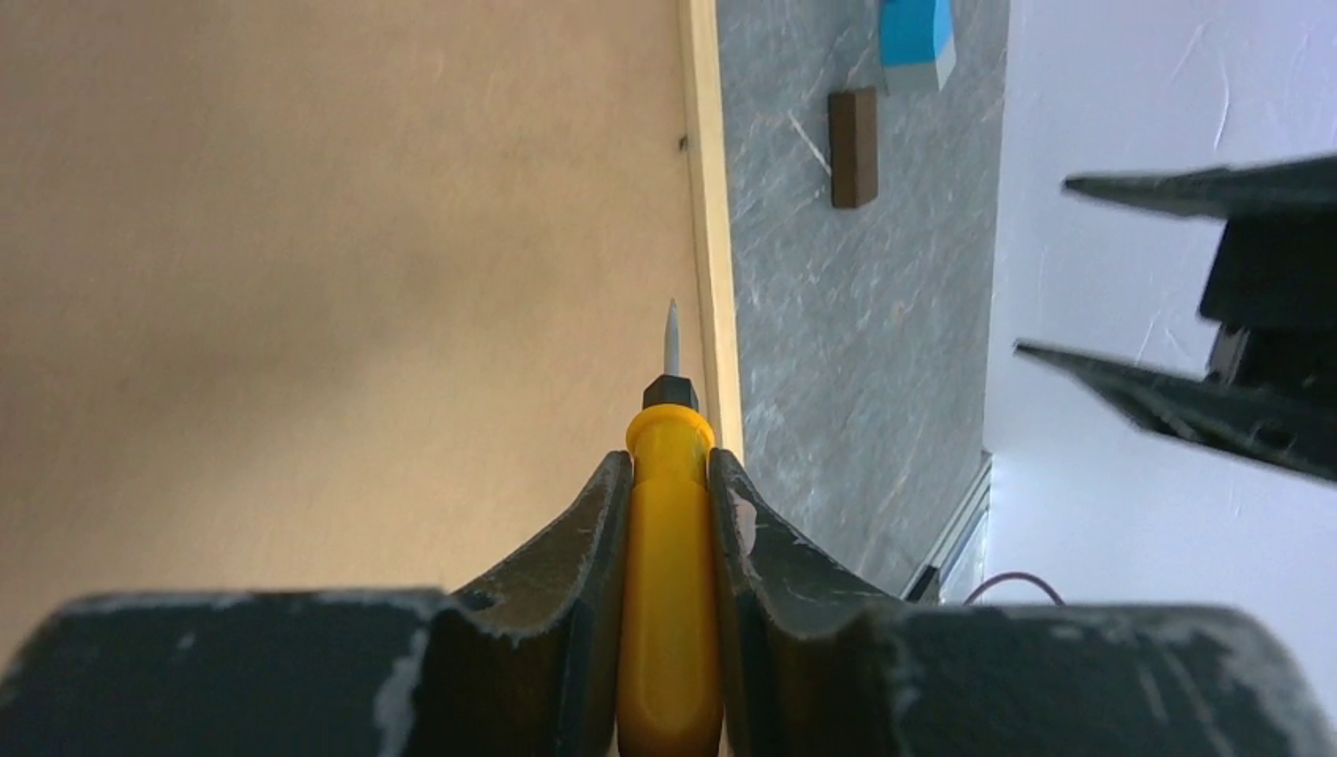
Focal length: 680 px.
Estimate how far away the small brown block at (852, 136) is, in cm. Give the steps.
Actual size ≈ 5.9 cm
Edges: (851, 91), (854, 207)
Size in pixels = √((854 - 851)² + (207 - 91)²) = 116 px
Depth = focal length · actual size / size in pixels = 680 · 5.9 / 116 = 34.6 cm
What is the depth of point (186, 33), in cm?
13.1
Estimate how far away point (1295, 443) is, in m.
0.215
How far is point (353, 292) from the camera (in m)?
0.166
